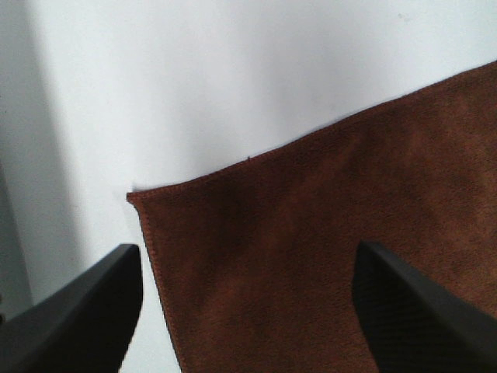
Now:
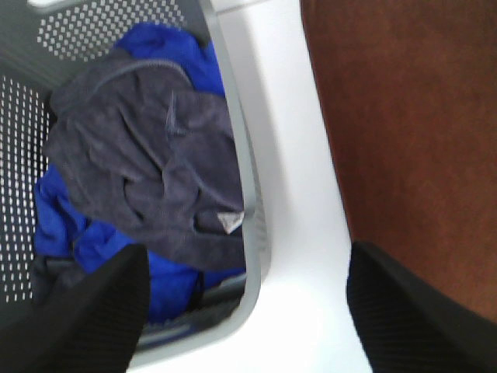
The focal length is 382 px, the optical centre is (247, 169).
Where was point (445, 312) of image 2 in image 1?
on the gripper
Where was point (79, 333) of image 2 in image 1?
on the gripper
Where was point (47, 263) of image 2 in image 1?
out of view
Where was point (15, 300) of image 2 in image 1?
out of view
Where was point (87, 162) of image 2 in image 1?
out of view
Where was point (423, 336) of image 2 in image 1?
on the gripper
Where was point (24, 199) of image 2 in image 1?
out of view
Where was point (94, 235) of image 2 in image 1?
out of view
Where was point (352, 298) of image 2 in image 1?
on the gripper
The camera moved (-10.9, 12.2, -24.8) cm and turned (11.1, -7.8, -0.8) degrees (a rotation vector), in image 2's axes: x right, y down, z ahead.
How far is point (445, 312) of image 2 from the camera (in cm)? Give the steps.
Same point in image 1: it moves with the camera, so can't triangulate
Depth ~ 7.9 cm
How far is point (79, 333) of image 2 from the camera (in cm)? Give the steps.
Same point in image 1: it moves with the camera, so can't triangulate
Depth ~ 7.4 cm
